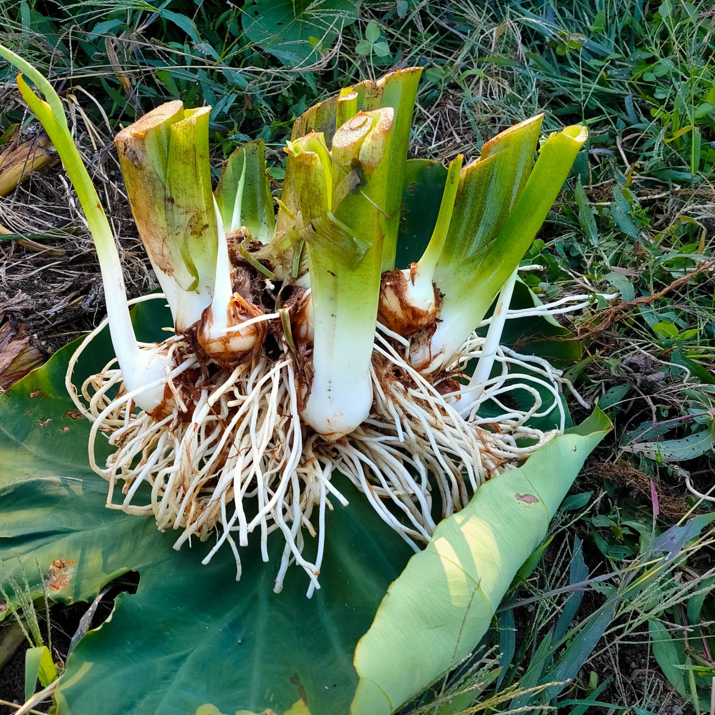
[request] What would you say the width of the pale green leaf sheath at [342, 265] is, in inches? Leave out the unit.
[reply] 1.7
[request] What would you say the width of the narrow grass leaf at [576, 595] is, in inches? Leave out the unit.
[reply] 0.5
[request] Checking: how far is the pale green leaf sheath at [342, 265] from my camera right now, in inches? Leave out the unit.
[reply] 24.7
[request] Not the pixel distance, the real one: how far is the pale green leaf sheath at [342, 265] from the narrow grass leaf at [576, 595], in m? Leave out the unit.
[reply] 0.300
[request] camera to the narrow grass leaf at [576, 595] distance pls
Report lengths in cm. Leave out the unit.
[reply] 72.7
